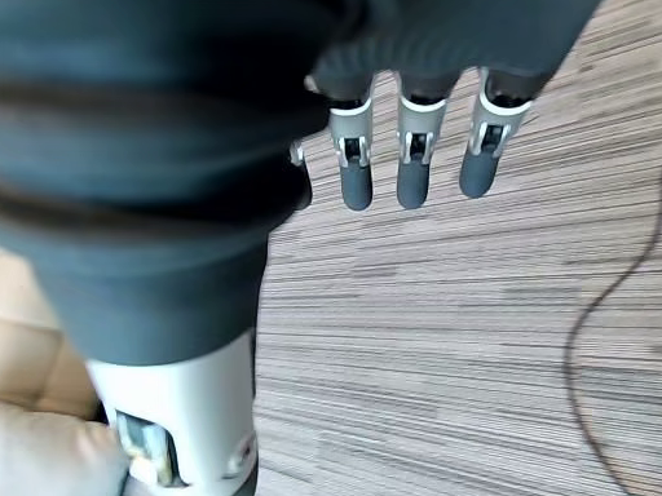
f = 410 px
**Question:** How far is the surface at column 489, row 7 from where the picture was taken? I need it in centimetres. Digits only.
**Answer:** 7.2

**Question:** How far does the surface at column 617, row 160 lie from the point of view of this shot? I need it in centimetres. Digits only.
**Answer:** 65.6

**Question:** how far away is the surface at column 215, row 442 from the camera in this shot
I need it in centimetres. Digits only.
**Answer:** 8.0

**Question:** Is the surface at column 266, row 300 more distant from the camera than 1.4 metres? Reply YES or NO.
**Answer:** NO

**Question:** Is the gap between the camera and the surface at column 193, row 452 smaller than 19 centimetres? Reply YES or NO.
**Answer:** YES

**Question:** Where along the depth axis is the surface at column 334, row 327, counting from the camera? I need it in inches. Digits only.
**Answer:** 33.7

